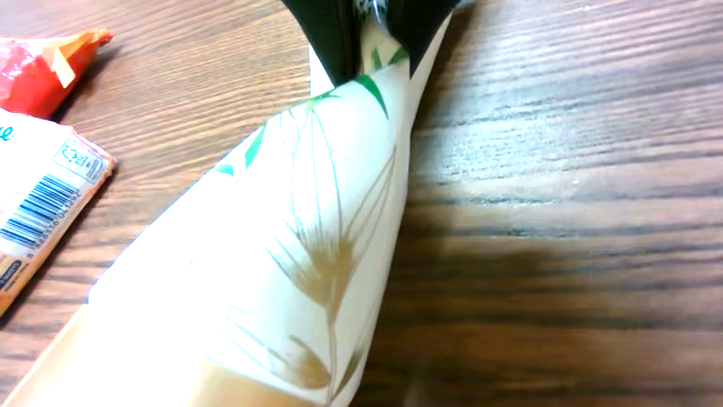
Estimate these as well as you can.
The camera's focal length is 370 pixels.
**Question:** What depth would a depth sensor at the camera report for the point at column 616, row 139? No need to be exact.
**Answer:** 10 cm

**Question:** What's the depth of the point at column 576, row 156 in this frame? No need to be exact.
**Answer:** 10 cm

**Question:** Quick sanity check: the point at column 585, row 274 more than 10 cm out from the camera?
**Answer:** no

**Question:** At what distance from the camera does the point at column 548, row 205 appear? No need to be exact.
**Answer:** 9 cm

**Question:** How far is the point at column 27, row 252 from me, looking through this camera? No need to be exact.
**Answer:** 13 cm

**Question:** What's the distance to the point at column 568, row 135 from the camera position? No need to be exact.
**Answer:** 10 cm

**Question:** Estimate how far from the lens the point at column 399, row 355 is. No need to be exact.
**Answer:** 9 cm

